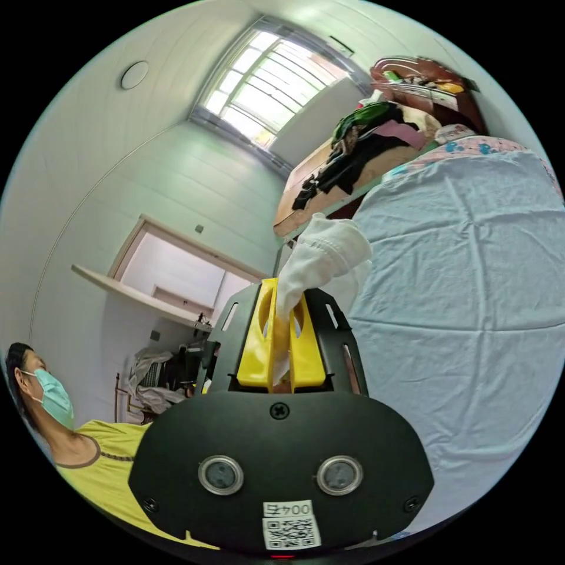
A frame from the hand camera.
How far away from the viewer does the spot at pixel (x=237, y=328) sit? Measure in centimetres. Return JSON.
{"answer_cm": 8.0}
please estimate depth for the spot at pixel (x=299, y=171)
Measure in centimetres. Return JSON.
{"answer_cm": 247.2}
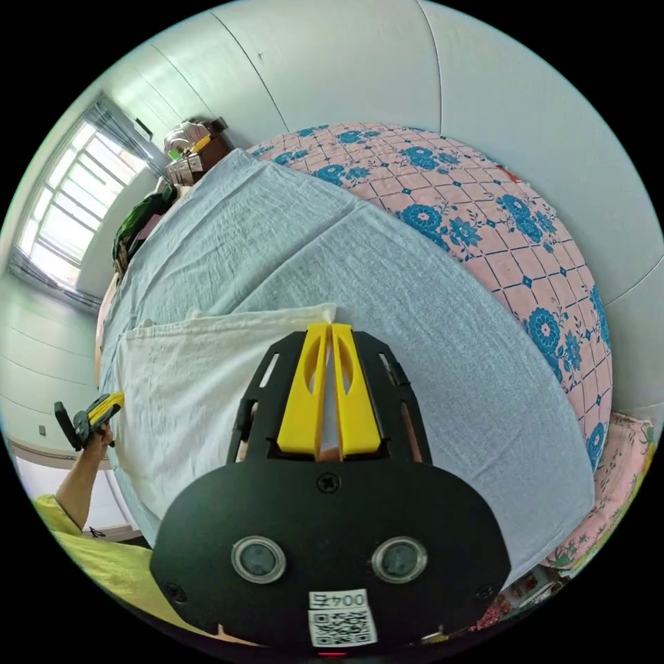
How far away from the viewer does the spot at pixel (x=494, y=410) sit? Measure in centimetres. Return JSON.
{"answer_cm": 13.9}
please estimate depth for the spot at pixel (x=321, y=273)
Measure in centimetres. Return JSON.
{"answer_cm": 22.2}
